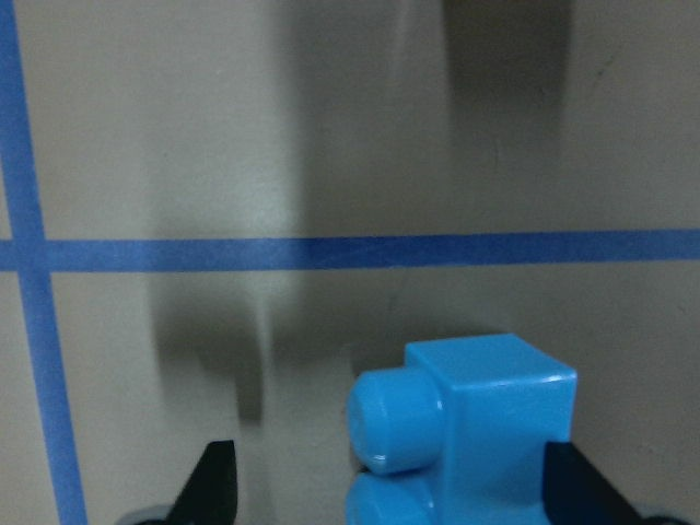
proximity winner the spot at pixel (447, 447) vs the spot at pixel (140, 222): the spot at pixel (447, 447)
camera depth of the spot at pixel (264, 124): 0.15 metres
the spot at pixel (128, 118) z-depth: 0.15 metres
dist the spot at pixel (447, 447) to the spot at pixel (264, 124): 0.10 metres
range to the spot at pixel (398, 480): 0.14 metres
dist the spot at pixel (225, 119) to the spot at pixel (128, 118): 0.03 metres
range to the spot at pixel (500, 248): 0.16 metres
